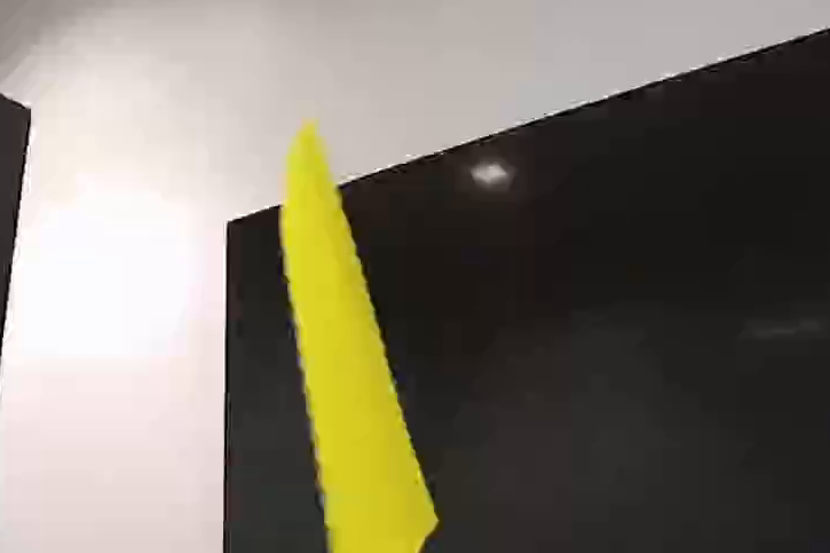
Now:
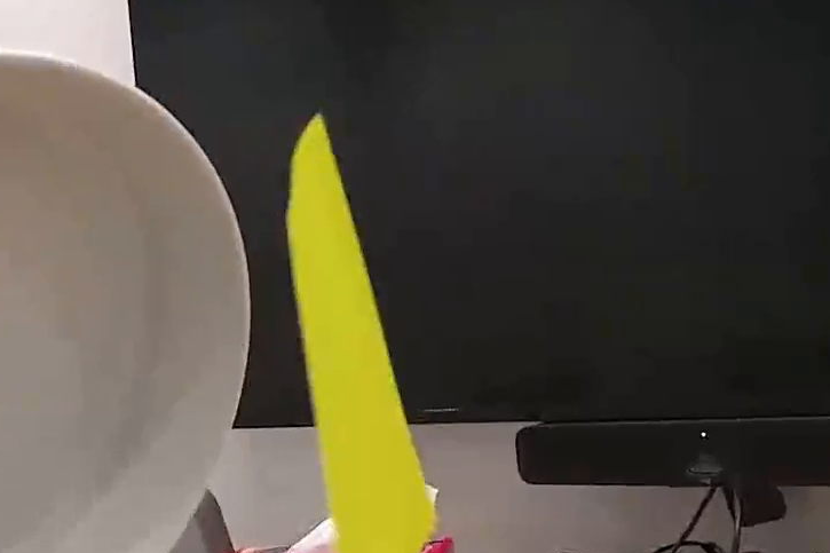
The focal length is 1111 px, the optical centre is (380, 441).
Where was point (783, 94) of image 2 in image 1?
[766, 499]
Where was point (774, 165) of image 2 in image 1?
out of view
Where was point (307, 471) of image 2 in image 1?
out of view
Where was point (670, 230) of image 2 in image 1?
out of view
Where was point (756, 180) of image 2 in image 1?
out of view
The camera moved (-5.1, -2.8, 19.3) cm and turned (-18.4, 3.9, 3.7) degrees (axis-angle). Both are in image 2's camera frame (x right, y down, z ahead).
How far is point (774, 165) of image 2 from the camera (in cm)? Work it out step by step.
Match in image 1: out of view, so can't triangulate
Depth by eye ≈ 118.0 cm
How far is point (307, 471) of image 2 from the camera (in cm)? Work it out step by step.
Match in image 1: out of view, so can't triangulate
Depth by eye ≈ 166.7 cm
